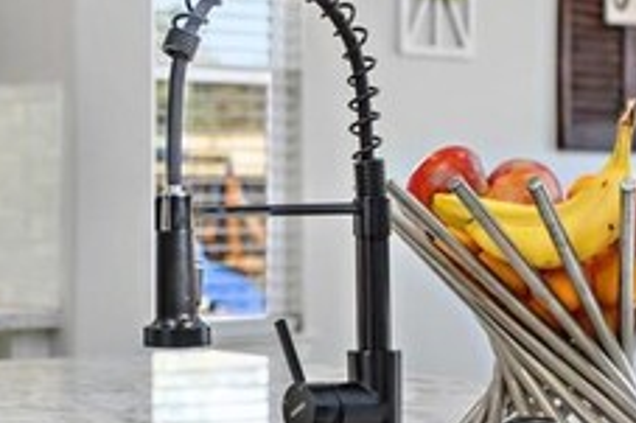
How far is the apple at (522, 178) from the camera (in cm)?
167.1
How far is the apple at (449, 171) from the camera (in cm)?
168.5
